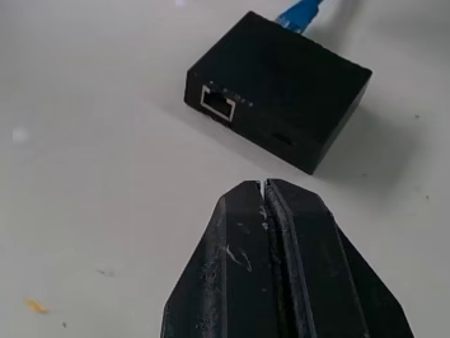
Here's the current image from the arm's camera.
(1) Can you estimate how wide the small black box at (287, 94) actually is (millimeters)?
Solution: 57 mm.
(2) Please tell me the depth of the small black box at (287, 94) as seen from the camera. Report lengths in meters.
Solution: 0.181 m.
